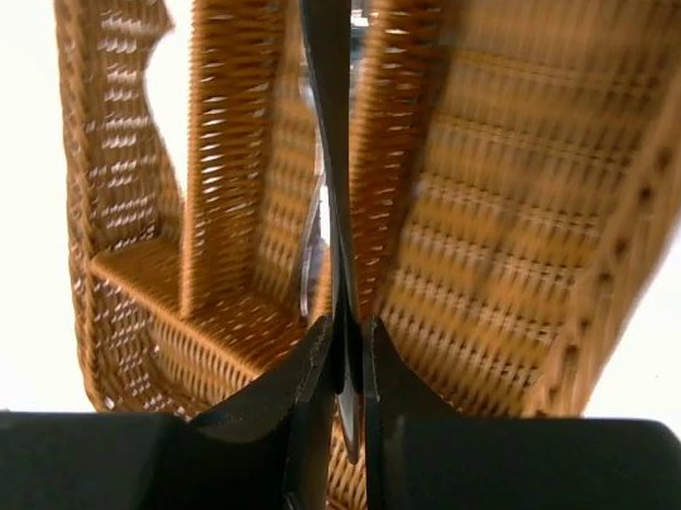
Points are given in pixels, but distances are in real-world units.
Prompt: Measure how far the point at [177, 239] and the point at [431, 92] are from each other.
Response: 20.9 cm.

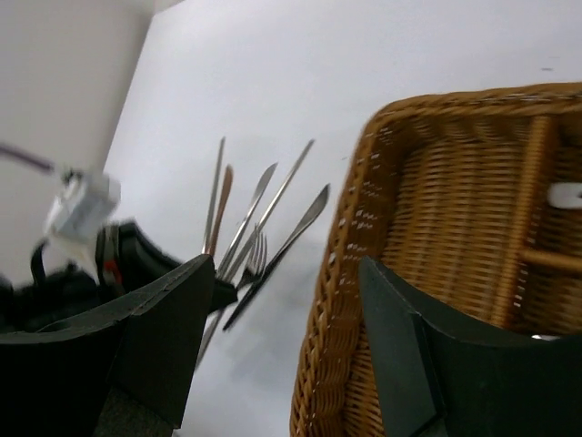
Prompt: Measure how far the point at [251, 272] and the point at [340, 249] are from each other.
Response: 17.1 cm.

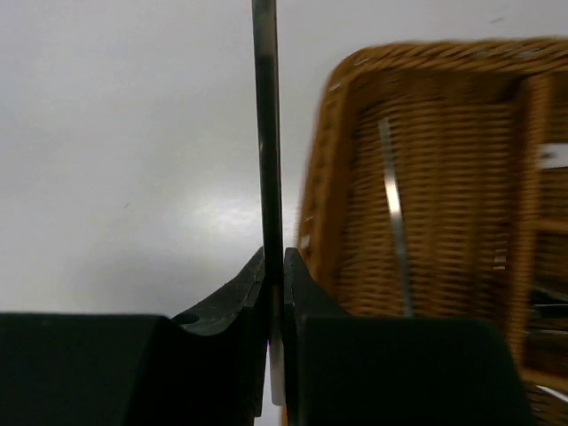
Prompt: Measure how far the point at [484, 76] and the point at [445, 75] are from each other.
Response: 2.2 cm.

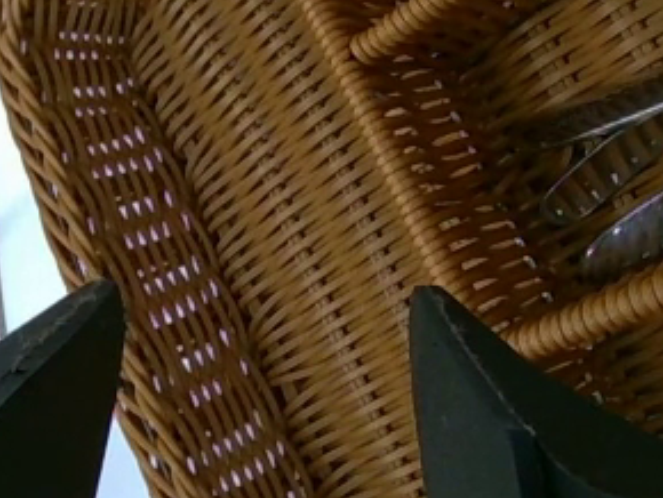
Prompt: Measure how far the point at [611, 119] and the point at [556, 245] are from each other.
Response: 3.9 cm.

